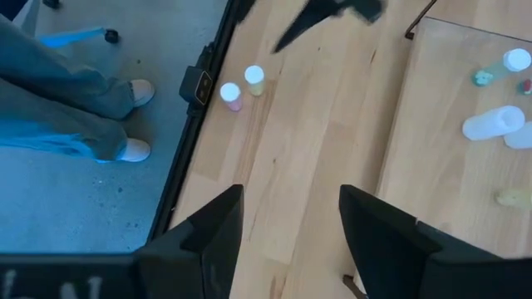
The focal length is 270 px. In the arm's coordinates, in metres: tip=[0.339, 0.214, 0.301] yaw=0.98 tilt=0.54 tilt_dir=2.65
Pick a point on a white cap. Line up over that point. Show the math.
White cap: at (516, 59)
Spot straight below the gripper: (285, 195)
Gap right in the image: about 0.279 m
Gap up in the image: about 0.162 m
Image right, in the arm's axes = (cos(yaw), sin(yaw)) = (cos(0.98), sin(0.98)) = (0.557, 0.830)
Image up, in the arm's axes = (-sin(yaw), cos(yaw)) = (-0.830, 0.557)
Move = gap right * image right + gap up * image up = 0.279 * (0.557, 0.830) + 0.162 * (-0.830, 0.557) = (0.021, 0.322) m
Target = tip + move = (0.339, 0.214) + (0.021, 0.322) = (0.360, 0.536) m
Distance to move = sqrt(0.021^2 + 0.322^2) = 0.323 m
Lined up before moving (within 0.02 m)? 0.323 >= 0.02, so no
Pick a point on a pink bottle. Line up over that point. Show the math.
Pink bottle: at (229, 90)
Spot straight below the gripper: (285, 195)
Gap right in the image: about -0.078 m
Gap up in the image: about 0.144 m
Image right, in the arm's axes = (cos(yaw), sin(yaw)) = (cos(0.98), sin(0.98)) = (0.557, 0.830)
Image up, in the arm's axes = (-sin(yaw), cos(yaw)) = (-0.830, 0.557)
Move = gap right * image right + gap up * image up = -0.078 * (0.557, 0.830) + 0.144 * (-0.830, 0.557) = (-0.163, 0.015) m
Target = tip + move = (0.339, 0.214) + (-0.163, 0.015) = (0.176, 0.229) m
Distance to move = sqrt((-0.163)^2 + 0.015^2) = 0.164 m
Lined up before moving (within 0.02 m)? 0.164 >= 0.02, so no
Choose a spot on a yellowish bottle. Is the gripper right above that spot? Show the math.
Yellowish bottle: at (253, 75)
Spot straight below the gripper: (285, 195)
Gap right in the image: about -0.043 m
Gap up in the image: about 0.167 m
Image right, in the arm's axes = (cos(yaw), sin(yaw)) = (cos(0.98), sin(0.98)) = (0.557, 0.830)
Image up, in the arm's axes = (-sin(yaw), cos(yaw)) = (-0.830, 0.557)
Move = gap right * image right + gap up * image up = -0.043 * (0.557, 0.830) + 0.167 * (-0.830, 0.557) = (-0.163, 0.057) m
Target = tip + move = (0.339, 0.214) + (-0.163, 0.057) = (0.176, 0.271) m
Distance to move = sqrt((-0.163)^2 + 0.057^2) = 0.173 m
Lined up (within 0.02 m)? 0.173 >= 0.02, so no
